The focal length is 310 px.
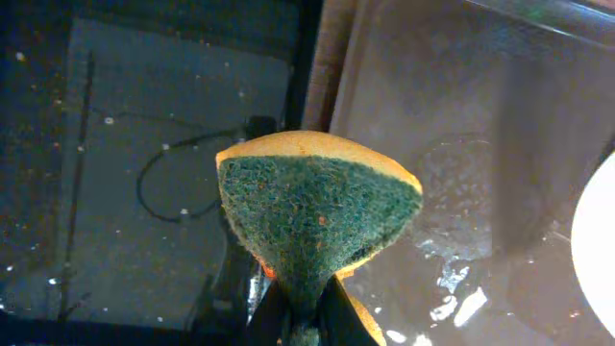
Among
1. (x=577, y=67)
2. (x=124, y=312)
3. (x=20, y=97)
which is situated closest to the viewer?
(x=20, y=97)

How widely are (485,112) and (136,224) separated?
0.24m

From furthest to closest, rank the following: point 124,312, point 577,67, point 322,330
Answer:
point 577,67 > point 124,312 > point 322,330

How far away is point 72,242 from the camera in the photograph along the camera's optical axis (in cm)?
18.4

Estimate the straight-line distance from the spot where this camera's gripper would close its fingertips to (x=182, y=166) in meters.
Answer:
0.13

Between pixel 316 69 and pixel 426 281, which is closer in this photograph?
pixel 316 69

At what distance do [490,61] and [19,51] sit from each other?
0.929 feet

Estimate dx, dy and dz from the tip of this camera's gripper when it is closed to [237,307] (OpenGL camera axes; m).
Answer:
(-0.046, -0.054, -0.109)

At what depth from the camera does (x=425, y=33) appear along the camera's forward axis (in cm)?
20.0

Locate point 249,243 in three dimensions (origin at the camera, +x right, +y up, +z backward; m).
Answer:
(-0.016, -0.018, -0.082)

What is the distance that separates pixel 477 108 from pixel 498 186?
5.9cm

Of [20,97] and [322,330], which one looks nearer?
[322,330]

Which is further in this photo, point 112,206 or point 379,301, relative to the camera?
point 379,301

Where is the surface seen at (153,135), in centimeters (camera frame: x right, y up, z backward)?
(-9.2, 2.2, -18.4)

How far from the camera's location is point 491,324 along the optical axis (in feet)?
0.77

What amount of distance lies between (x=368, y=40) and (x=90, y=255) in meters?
0.21

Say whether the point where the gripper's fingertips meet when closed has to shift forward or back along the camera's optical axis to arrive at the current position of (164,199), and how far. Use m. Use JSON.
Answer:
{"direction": "forward", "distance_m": 0.094}

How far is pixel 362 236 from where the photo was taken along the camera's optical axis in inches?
3.21

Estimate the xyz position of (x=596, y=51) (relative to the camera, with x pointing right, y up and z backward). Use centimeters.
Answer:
(20.4, 8.7, -22.0)

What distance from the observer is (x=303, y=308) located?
0.263 feet

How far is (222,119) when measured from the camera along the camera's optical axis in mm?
188

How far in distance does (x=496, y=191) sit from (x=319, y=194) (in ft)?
0.64

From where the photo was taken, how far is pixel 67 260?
185 millimetres

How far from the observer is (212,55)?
0.601 feet

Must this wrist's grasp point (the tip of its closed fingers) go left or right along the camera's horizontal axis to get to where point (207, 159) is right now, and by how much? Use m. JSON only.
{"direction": "left", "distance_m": 0.061}

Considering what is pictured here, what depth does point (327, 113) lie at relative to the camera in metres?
0.20

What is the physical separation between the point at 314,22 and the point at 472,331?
9.72 inches
